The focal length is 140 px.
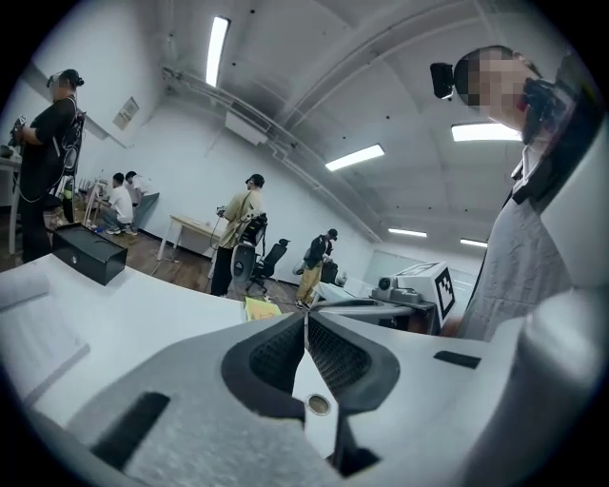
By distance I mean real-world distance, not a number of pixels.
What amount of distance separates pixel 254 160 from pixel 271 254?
2210mm

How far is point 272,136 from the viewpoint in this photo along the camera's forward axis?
101.98 inches

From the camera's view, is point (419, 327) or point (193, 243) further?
point (193, 243)

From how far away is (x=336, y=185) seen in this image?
3.787m

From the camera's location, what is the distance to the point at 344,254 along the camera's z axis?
195.44 inches

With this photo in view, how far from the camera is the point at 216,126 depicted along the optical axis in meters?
2.377

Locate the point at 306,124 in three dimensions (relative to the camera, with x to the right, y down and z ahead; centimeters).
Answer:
(5.0, -252.8, 257.8)

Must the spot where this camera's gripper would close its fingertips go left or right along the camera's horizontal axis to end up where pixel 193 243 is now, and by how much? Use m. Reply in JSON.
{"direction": "left", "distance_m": 2.381}

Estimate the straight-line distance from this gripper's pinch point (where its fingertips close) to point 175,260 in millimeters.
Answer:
2940

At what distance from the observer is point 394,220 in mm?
4741

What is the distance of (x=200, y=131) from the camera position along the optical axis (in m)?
2.232

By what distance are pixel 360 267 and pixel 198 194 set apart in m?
5.740

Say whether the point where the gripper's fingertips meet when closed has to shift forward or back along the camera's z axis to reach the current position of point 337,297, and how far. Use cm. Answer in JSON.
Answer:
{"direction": "forward", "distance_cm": 168.4}

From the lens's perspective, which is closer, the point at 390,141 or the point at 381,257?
the point at 390,141

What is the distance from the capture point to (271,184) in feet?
10.867

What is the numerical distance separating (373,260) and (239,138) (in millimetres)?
5851

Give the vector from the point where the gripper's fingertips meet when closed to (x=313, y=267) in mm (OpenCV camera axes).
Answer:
(170, 457, 2711)

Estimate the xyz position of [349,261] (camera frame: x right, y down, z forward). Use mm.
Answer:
(1659, 702, 5148)

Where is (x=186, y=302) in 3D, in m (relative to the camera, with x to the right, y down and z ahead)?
(-0.386, 0.201, 0.375)

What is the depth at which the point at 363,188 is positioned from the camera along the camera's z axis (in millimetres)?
4182

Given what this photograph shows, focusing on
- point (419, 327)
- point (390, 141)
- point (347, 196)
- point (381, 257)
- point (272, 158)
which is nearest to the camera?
point (419, 327)

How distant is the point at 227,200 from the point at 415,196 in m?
4.717

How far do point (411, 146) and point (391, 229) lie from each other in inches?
99.65

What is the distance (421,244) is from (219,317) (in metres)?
5.633

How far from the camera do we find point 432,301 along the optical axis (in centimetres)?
13.1

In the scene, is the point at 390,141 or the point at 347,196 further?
the point at 347,196

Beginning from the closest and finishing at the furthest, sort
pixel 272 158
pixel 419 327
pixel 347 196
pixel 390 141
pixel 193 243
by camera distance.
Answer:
pixel 419 327 < pixel 390 141 < pixel 193 243 < pixel 272 158 < pixel 347 196
